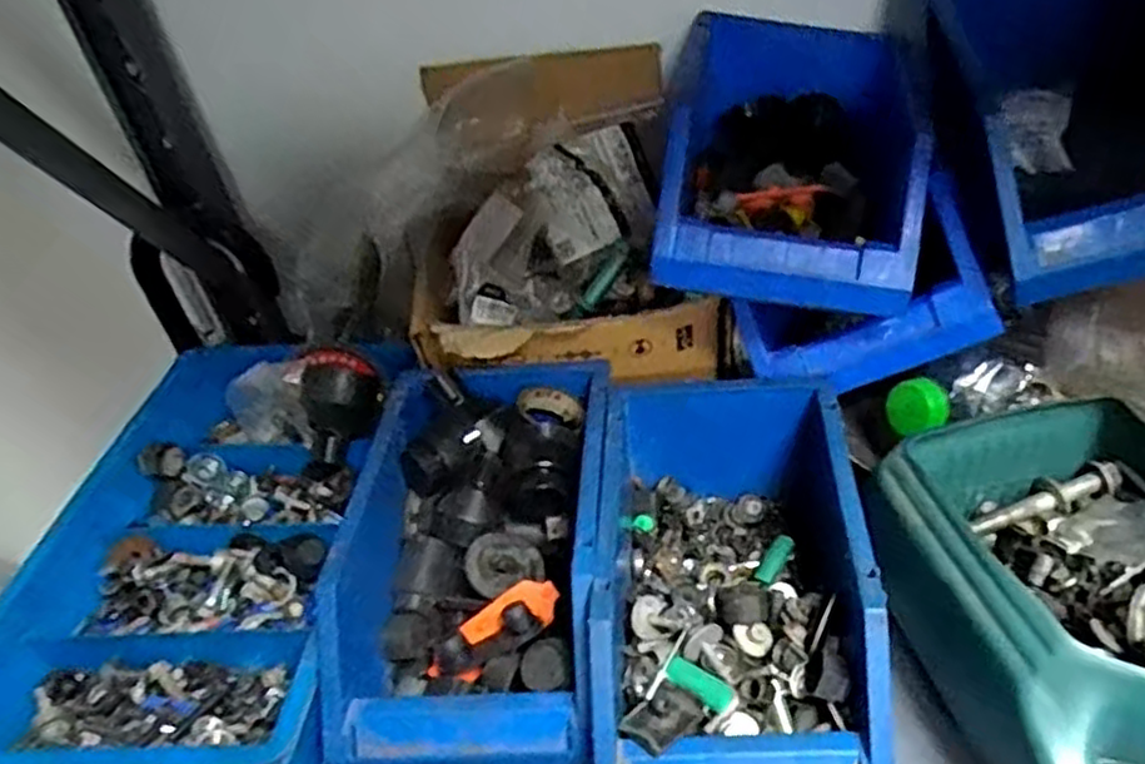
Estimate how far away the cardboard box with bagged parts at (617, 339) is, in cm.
62.8
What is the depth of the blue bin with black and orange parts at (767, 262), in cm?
57.5
